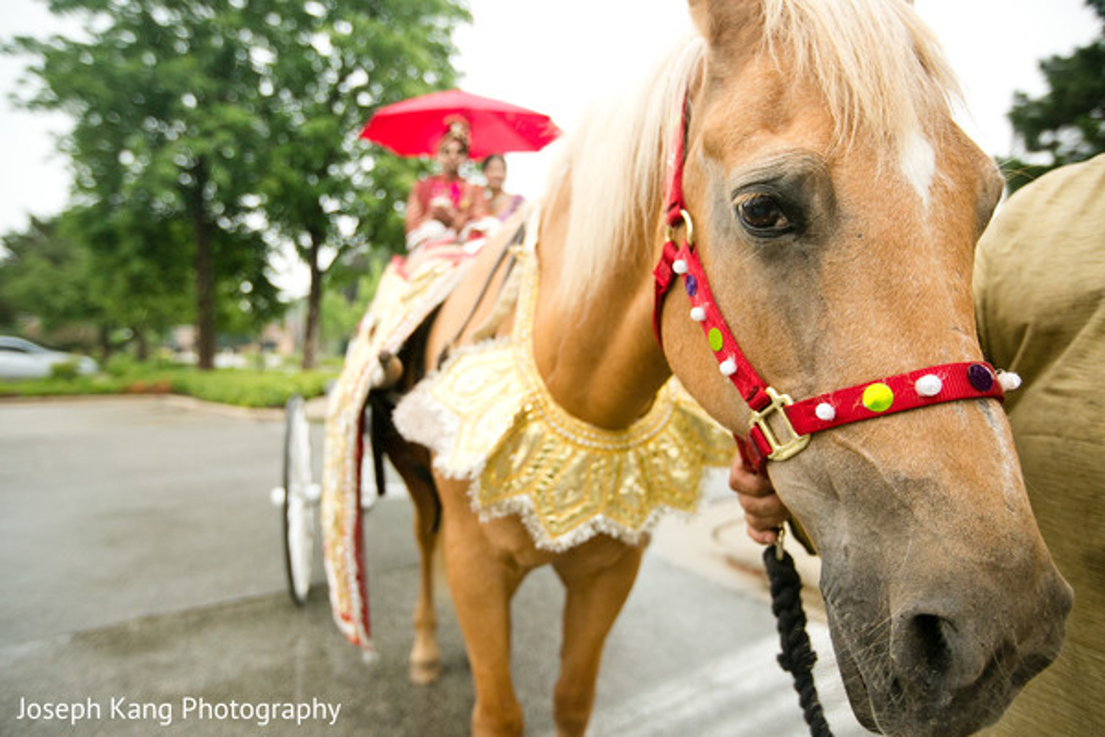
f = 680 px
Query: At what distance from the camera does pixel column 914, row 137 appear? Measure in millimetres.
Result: Pixel column 914, row 137 has a depth from the camera of 1154 mm.
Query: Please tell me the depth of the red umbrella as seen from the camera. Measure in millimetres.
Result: Measured from the camera, the red umbrella is 3400 mm away.
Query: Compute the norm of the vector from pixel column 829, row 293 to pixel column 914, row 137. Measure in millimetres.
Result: Measured in 3D, the distance from pixel column 829, row 293 to pixel column 914, row 137 is 309 mm.
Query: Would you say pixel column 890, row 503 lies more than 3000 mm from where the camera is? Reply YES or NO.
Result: NO
